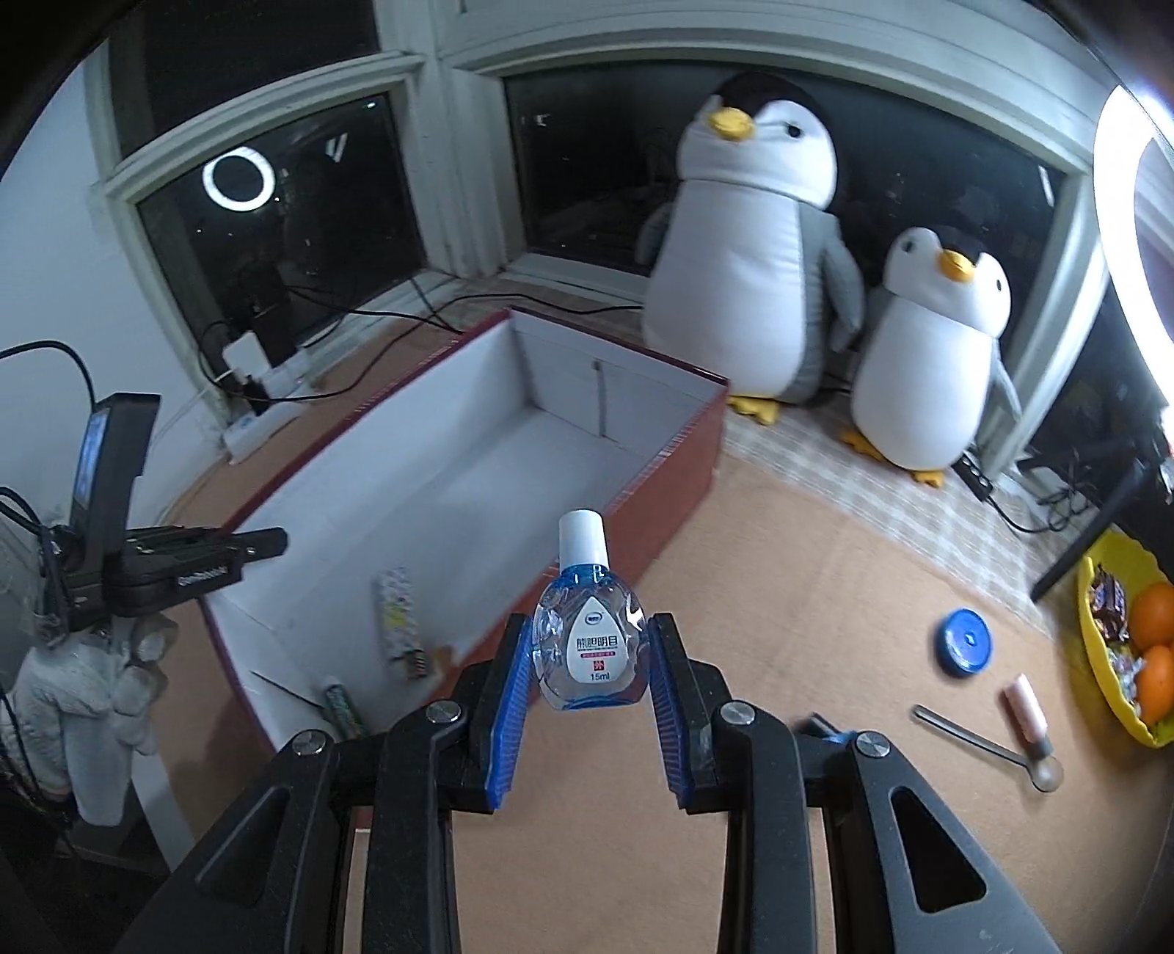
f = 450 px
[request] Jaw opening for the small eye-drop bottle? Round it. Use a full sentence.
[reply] The physical width of the small eye-drop bottle comes out to 1 inch.
